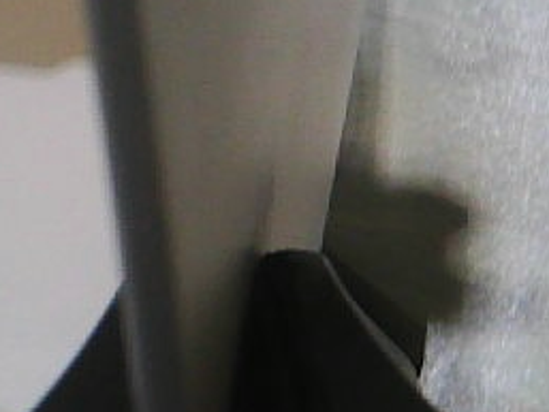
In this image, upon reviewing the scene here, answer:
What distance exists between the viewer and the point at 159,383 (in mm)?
90

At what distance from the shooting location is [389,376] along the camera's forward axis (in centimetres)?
9.2

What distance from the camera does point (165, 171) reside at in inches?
2.68

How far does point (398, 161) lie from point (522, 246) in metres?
0.109

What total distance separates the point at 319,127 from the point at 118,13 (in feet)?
0.444

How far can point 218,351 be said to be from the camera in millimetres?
109

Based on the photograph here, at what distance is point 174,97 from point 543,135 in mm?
753

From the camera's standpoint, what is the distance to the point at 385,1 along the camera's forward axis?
79.9 centimetres

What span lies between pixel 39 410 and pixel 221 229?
2.4cm

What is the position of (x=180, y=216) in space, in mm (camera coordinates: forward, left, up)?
(75, 7, -1)

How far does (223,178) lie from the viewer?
0.292 feet

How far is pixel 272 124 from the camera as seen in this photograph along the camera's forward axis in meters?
0.113

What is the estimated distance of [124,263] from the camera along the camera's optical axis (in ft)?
0.276

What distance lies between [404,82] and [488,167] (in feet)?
0.289

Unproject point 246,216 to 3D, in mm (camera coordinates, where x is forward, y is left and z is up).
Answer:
(108, 3, -1)

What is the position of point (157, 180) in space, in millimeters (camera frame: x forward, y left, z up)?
(68, 7, 2)

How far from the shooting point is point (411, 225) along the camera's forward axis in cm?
83.0
